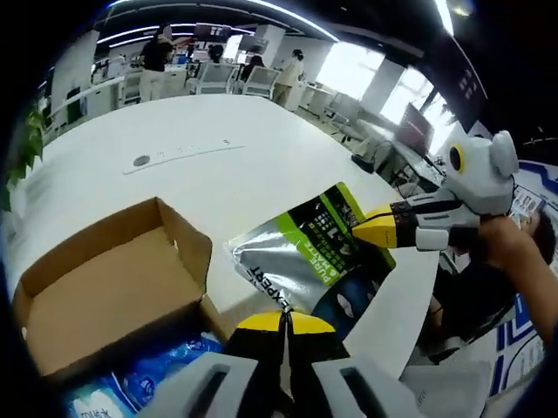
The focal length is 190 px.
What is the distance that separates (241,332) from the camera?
0.243ft

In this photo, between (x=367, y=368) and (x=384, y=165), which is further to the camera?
(x=384, y=165)

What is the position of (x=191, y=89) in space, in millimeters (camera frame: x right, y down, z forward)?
(-1282, -1839, 1669)

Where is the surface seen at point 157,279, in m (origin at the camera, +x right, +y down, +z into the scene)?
(-0.105, 0.042, 0.117)

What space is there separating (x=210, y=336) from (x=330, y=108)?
4.520m

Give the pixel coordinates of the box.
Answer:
[105,287]

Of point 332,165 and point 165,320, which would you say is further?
point 332,165

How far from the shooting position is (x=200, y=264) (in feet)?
0.372

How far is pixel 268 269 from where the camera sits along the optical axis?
0.441 ft

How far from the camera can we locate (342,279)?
0.490 ft

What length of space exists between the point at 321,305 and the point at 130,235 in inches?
9.15

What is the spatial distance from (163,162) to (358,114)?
437.9 centimetres

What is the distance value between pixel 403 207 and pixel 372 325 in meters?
0.182

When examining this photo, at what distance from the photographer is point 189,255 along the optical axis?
0.125 meters

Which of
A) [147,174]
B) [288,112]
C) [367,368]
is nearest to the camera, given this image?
[367,368]

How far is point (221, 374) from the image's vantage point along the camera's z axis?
46mm

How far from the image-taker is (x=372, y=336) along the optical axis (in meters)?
0.215

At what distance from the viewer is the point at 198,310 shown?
0.110 m
